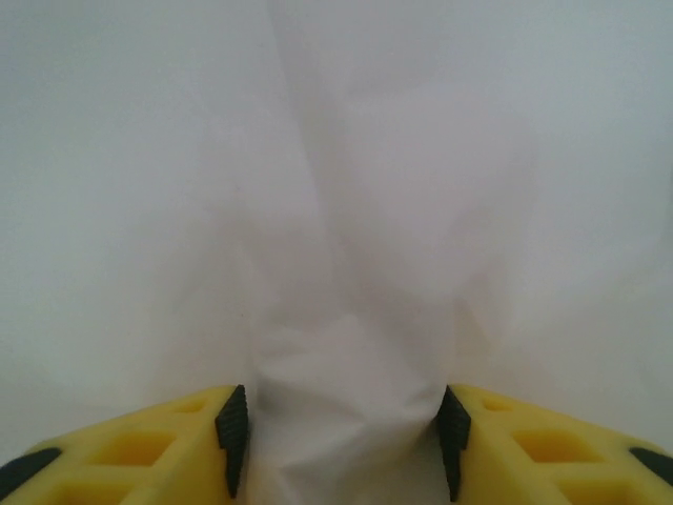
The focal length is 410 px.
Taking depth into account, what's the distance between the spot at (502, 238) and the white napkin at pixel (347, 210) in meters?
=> Approx. 0.036 metres
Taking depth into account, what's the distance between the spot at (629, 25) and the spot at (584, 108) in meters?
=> Approx. 0.026 metres
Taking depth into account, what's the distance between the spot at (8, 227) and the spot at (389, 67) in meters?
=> Approx. 0.100 metres
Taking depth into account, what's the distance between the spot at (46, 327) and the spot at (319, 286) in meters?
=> Approx. 0.059 metres
